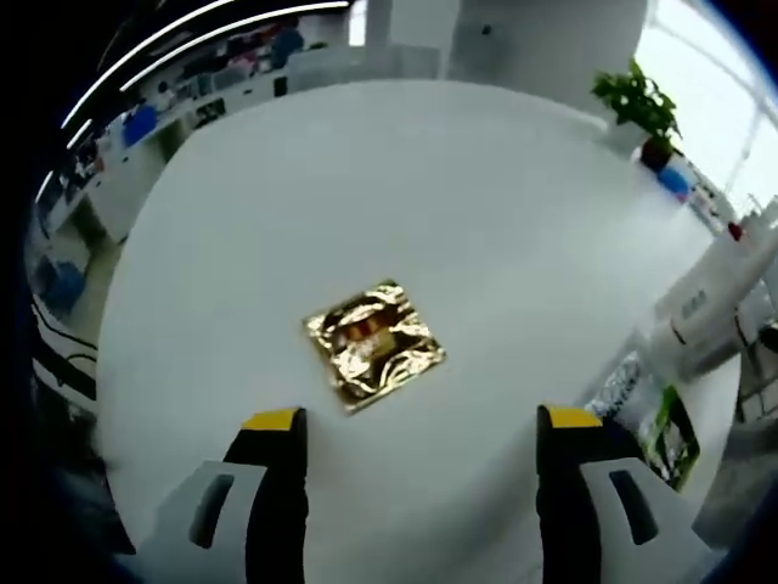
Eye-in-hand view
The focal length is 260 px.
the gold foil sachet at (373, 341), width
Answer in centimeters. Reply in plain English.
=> Best guess: 6.1 centimetres.
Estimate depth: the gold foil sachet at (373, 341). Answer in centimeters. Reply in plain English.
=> The gold foil sachet at (373, 341) sits about 14.4 centimetres away.
